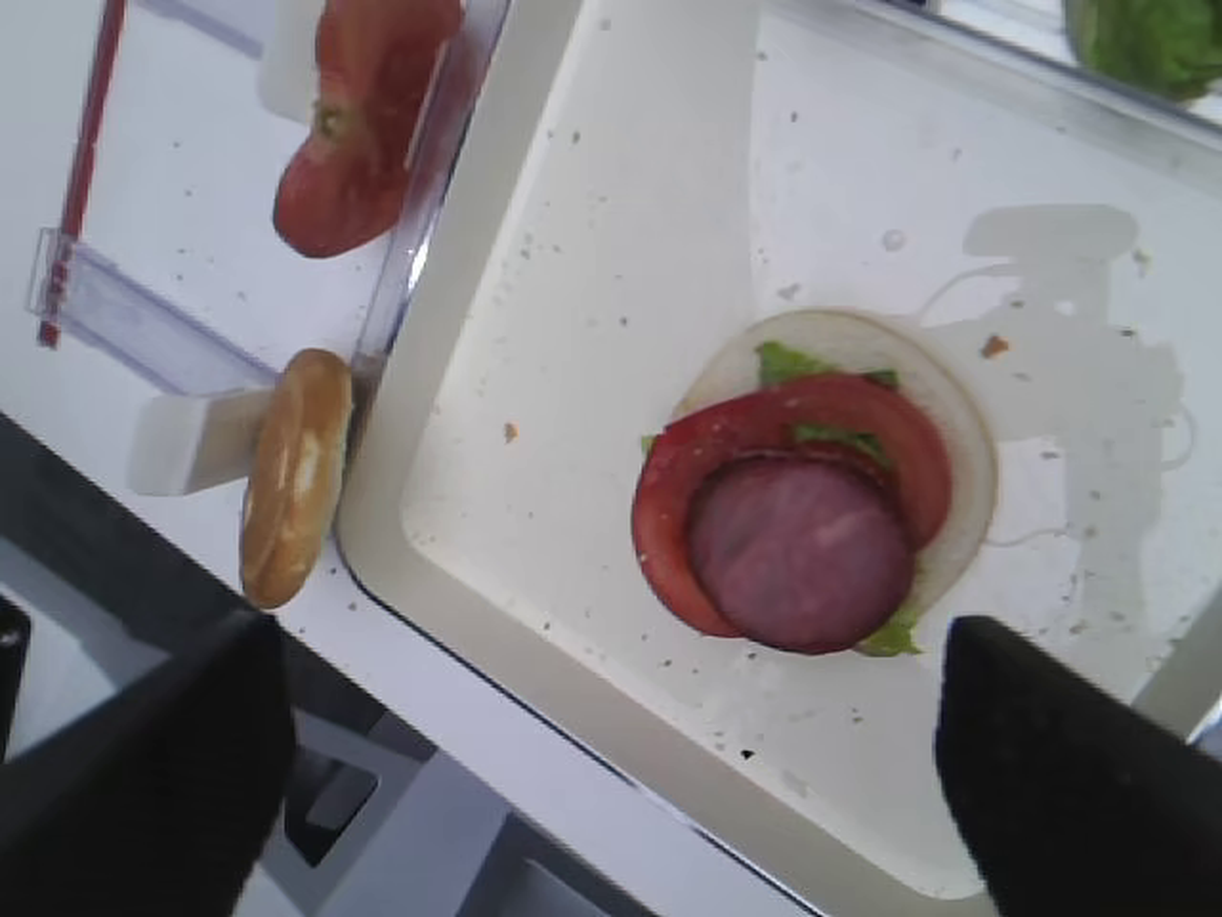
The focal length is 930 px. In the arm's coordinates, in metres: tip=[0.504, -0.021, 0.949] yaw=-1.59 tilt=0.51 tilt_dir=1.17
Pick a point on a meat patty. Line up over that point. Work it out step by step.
Meat patty: pixel (799, 553)
Going straight down, the gripper lands at: (862, 461)
Offset right in the image ~ -0.013 m
Offset up in the image ~ -0.024 m
Image right, in the arm's axes = (cos(yaw), sin(yaw)) = (cos(-1.59), sin(-1.59)) = (-0.019, -1.000)
Image up, in the arm's axes = (-sin(yaw), cos(yaw)) = (1.000, -0.019)
Move = offset right * image right + offset up * image up = -0.013 * (-0.019, -1.000) + (-0.024) * (1.000, -0.019) = (-0.024, 0.013) m
New position = tip + move = (0.504, -0.021) + (-0.024, 0.013) = (0.480, -0.008) m
Length of the move = sqrt((-0.024)**2 + 0.013**2) = 0.027 m
Lined up before the move (within 0.02 m)? 0.027 >= 0.02, so no
